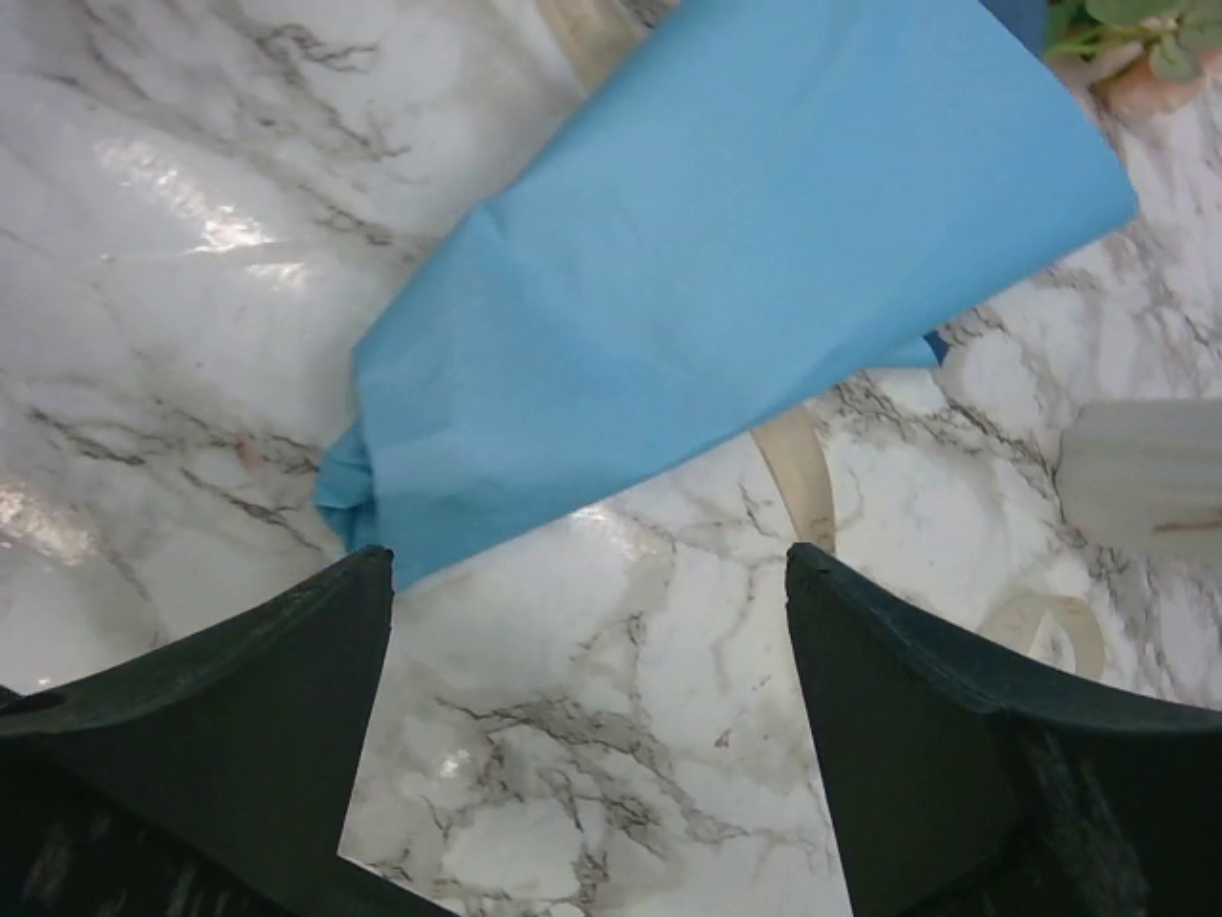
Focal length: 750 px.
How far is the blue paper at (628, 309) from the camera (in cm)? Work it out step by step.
Actual span ≈ 28.1 cm
Edges: (332, 523), (1010, 35)
Span in pixels = √((1010 - 332)² + (523 - 35)²) = 835 px
Depth = focal length × actual span / span in pixels = 750 × 28.1 / 835 = 25.2 cm
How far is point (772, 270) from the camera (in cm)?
25.3
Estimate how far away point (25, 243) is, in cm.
20.5
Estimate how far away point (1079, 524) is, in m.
0.403
